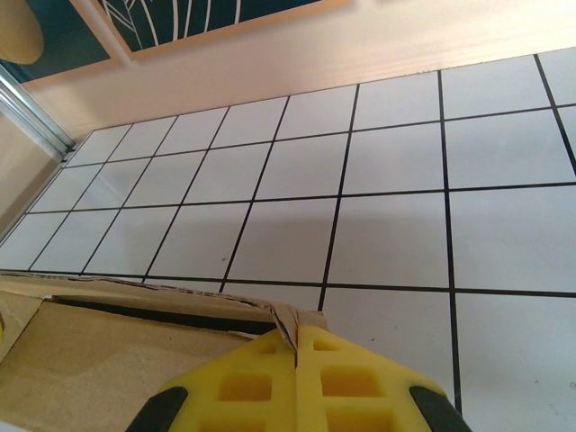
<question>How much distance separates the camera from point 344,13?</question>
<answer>The depth is 40.8 cm.</answer>
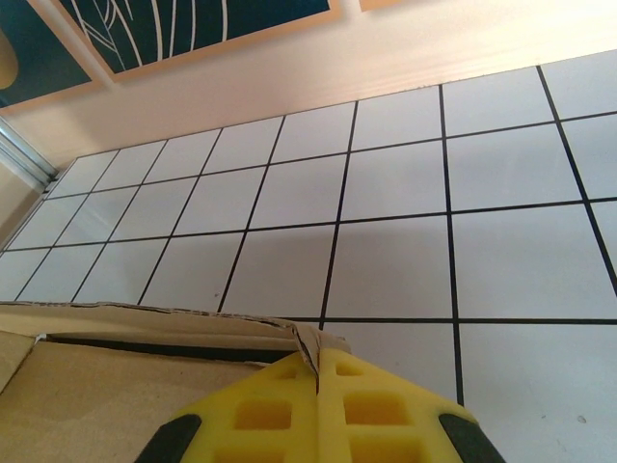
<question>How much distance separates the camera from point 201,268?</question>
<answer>The depth is 38.6 cm.</answer>
